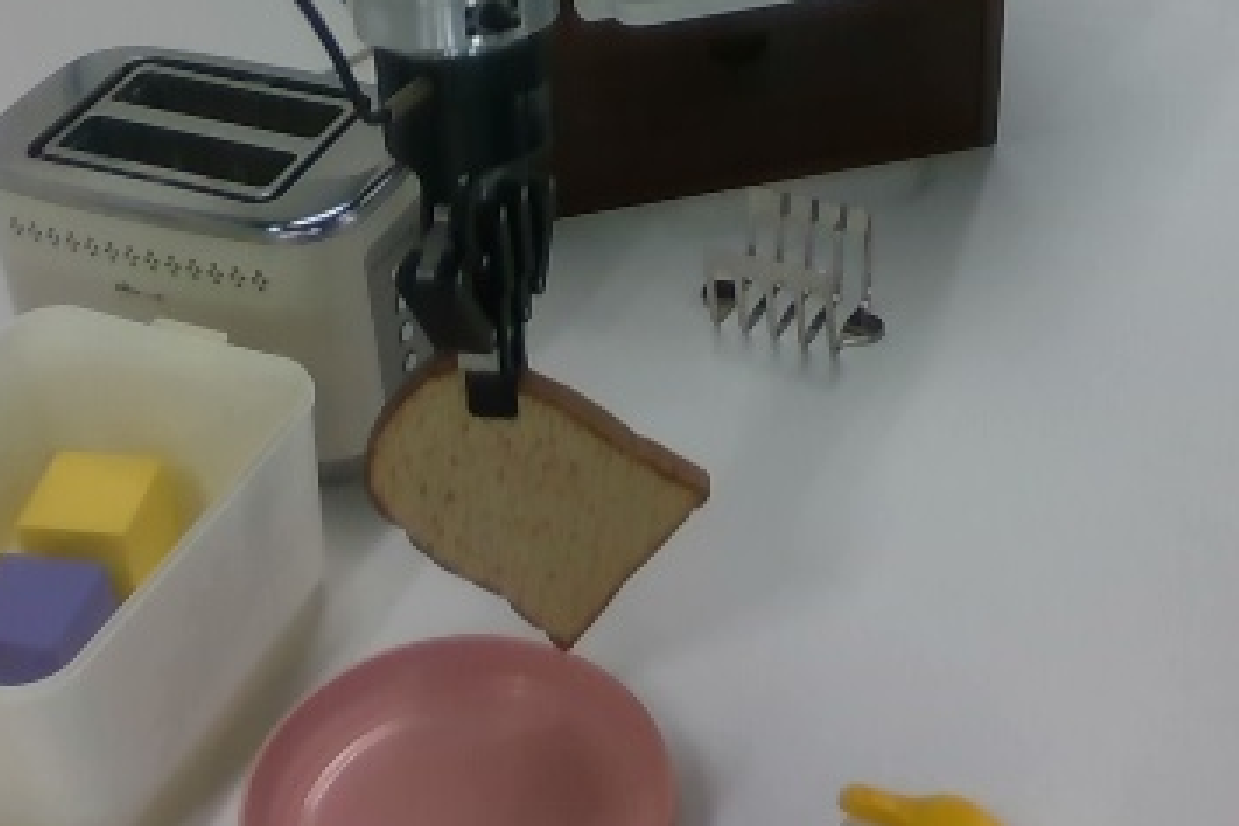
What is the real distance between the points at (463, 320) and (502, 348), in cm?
5.0
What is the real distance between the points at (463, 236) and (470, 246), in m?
0.009
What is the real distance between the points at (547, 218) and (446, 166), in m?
0.100
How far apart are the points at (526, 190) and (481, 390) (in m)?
0.092
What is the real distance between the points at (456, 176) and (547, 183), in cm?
9.4
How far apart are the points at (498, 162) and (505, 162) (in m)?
0.003
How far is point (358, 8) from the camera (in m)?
0.886
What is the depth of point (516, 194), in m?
0.935
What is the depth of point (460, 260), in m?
0.914
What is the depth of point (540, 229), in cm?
97.3
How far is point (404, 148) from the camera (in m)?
0.900
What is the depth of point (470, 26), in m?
0.863
